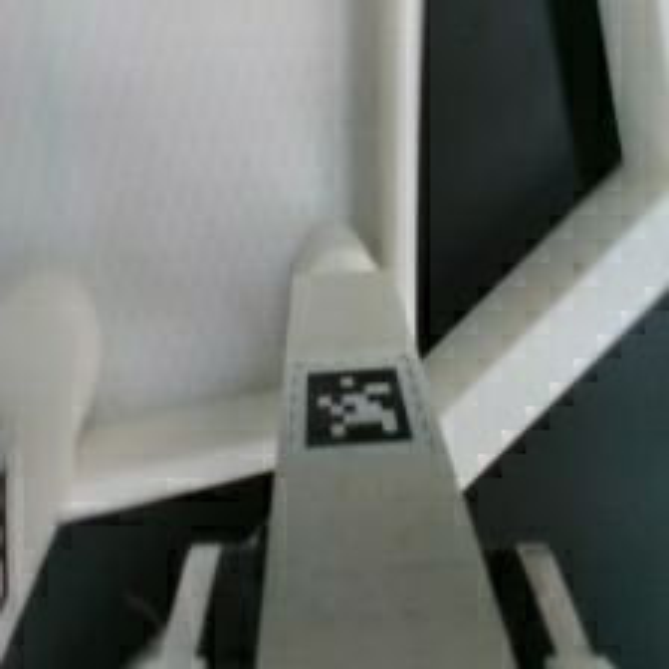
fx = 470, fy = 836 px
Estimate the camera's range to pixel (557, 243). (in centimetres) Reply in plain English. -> The range from the camera to pixel (557, 243) is 19.1 centimetres.
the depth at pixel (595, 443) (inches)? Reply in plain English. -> Measured from the camera, pixel (595, 443) is 8.7 inches away.
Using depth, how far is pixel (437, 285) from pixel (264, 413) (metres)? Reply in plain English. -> Measured in 3D, the distance from pixel (437, 285) to pixel (264, 413) is 0.076 metres.
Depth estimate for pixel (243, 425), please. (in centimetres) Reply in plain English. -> The camera sees pixel (243, 425) at a depth of 17.0 centimetres.
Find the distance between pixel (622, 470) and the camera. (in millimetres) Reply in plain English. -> The z-distance from the camera to pixel (622, 470) is 225 millimetres.
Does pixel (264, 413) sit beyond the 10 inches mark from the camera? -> nope
